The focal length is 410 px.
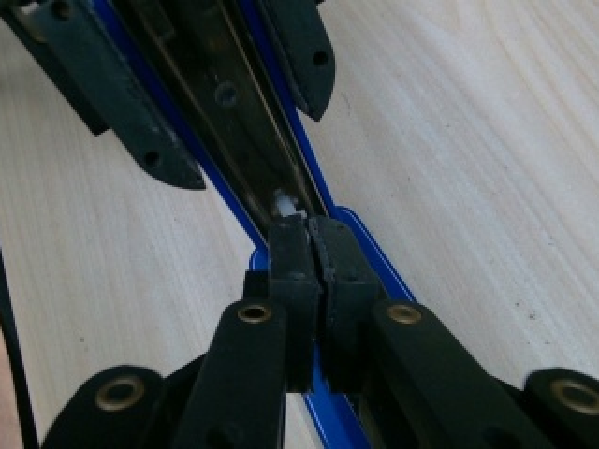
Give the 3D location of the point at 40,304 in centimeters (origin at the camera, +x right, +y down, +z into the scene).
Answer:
(-11.8, 3.6, 17.6)

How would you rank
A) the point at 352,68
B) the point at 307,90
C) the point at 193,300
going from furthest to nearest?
the point at 352,68, the point at 193,300, the point at 307,90

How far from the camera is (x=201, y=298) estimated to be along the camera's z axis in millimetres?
168

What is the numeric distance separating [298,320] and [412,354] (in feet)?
0.072

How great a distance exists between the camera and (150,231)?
0.589 feet

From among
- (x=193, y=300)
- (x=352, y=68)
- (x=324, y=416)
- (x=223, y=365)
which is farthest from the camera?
(x=352, y=68)

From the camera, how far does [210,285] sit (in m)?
0.170

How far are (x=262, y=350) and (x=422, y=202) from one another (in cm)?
12.5

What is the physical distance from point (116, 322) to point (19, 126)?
12.3 centimetres

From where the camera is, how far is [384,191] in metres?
0.173

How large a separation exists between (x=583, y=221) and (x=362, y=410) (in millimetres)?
130

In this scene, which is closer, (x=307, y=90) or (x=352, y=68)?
(x=307, y=90)

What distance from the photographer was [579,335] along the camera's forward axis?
15.0 cm

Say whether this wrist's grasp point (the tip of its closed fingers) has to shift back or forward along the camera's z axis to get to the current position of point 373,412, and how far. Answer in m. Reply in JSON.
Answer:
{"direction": "back", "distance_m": 0.038}

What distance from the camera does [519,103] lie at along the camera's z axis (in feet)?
0.581

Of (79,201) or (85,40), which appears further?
(79,201)

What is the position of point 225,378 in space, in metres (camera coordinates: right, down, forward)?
(-0.010, 0.021, 0.056)

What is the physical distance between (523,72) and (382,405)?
167 millimetres

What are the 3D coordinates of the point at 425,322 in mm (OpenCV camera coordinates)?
(21, 17, 71)

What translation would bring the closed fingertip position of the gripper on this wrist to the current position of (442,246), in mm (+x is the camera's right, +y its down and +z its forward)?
(55, 2, 51)

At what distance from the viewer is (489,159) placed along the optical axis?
6.76 inches

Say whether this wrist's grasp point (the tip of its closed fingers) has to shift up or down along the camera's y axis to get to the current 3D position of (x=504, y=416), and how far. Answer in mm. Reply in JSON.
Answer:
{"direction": "down", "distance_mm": 17}

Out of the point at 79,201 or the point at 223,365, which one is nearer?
the point at 223,365

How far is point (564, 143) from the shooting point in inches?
6.70

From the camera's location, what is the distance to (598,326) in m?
0.150

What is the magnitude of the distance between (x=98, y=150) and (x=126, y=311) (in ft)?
0.269

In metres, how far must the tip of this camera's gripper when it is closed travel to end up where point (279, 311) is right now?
0.044
